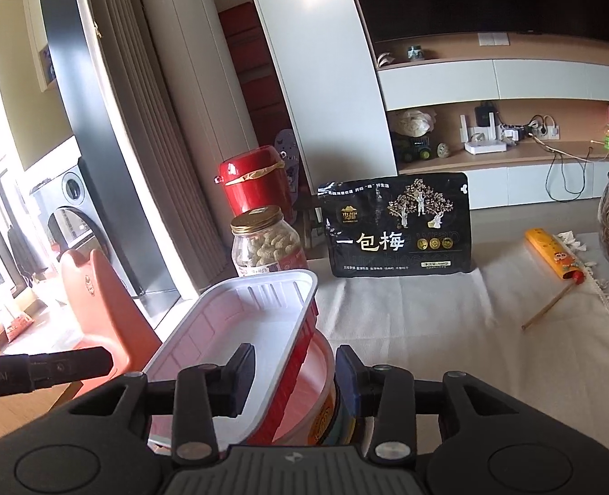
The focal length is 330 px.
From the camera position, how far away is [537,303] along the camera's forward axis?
1.259 feet

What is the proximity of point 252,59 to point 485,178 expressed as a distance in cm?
141.1

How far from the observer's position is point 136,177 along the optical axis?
123.7 centimetres

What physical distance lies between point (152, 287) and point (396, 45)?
5.763ft

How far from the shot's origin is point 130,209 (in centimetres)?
143.7

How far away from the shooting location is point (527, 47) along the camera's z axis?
48.68 inches

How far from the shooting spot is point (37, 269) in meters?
1.945

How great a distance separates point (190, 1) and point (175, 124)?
64.2 cm

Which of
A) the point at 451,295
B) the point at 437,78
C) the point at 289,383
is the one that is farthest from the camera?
the point at 437,78

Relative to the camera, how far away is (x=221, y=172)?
1.302 meters

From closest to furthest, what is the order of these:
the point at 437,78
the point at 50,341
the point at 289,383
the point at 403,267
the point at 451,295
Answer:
the point at 289,383 → the point at 451,295 → the point at 403,267 → the point at 437,78 → the point at 50,341

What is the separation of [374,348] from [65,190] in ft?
5.776

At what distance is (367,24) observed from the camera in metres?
1.305

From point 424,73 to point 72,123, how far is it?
66.25 inches

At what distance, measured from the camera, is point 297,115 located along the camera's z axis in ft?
5.067

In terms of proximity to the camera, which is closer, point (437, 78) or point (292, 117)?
point (437, 78)

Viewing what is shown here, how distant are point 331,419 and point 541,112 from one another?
2.098m

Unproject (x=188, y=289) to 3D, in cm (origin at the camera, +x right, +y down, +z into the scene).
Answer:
(-52.9, 18.8, 146.9)

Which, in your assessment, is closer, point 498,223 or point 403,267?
point 403,267

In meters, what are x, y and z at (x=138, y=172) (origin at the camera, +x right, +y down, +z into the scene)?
(-0.668, -0.314, 1.224)

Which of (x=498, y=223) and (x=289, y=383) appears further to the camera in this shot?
(x=498, y=223)

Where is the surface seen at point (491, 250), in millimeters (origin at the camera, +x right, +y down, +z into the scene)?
(329, 0, 530)

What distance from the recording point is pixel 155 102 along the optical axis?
133.6cm
